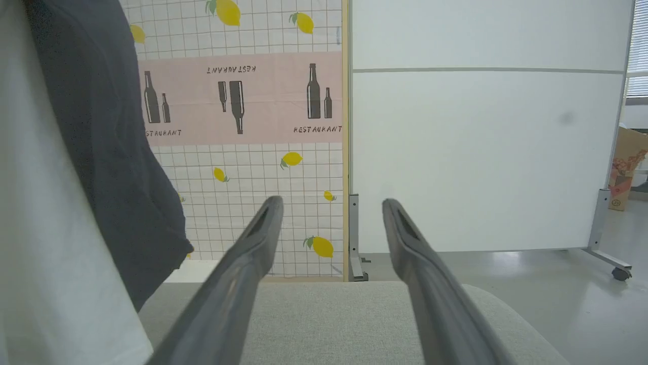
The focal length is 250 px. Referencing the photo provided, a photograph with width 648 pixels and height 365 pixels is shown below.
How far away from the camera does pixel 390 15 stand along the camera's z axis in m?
0.957

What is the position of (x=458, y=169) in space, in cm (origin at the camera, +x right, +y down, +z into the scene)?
(58.0, -4.7, 105.8)

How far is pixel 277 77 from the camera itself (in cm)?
85.8

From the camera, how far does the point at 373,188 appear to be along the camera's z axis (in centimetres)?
109.6

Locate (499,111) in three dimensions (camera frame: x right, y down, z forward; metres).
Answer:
(0.724, -0.281, 1.003)

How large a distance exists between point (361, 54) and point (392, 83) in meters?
0.172

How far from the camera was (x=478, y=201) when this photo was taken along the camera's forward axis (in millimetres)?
1080

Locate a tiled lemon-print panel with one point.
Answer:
(242, 126)

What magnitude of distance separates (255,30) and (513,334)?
1.014 m

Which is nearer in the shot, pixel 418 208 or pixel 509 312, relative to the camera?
pixel 509 312

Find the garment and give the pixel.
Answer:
[61, 212]

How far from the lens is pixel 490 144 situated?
103.0cm

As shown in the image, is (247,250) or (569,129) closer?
(247,250)

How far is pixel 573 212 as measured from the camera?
1063mm

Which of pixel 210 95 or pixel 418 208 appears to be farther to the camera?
pixel 418 208

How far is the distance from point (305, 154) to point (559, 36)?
110.7cm

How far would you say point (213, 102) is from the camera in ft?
2.908

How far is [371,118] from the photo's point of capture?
3.406ft

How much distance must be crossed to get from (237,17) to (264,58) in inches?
6.07
